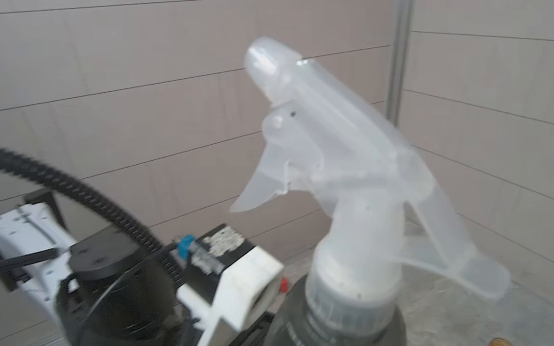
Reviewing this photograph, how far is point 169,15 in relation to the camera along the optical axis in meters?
0.579

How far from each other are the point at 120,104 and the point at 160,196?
0.185 metres

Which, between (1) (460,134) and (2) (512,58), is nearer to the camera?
(2) (512,58)

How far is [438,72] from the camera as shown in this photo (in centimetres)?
77.3

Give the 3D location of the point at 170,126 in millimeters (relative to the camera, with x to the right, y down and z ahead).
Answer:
(-205, -81, 642)

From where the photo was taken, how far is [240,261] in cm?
17.2

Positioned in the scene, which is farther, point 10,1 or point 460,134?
point 460,134

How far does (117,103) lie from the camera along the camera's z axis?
58.4 centimetres

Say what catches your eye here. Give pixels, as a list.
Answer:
- white nozzle [336, 168]

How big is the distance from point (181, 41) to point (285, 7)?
0.220 meters

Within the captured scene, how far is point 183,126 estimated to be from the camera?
25.74 inches

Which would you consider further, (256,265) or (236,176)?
(236,176)

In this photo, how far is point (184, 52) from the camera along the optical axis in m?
0.610

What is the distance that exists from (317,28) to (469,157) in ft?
1.452

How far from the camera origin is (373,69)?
0.833m

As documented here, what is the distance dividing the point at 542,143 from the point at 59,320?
2.576ft

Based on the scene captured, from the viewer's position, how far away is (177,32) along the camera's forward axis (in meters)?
0.594

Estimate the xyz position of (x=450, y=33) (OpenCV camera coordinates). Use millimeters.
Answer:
(380, -282, 731)
